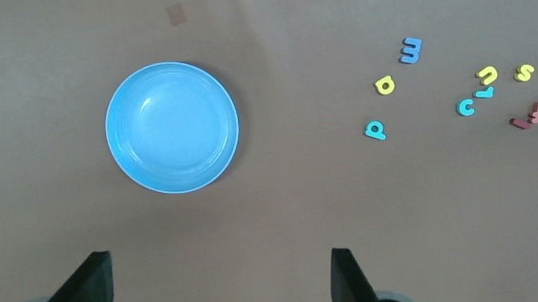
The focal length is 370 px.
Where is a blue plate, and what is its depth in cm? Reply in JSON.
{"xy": [172, 126], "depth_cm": 56.8}
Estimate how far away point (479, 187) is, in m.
0.578
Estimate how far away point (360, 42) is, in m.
0.550
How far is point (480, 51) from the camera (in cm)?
54.9
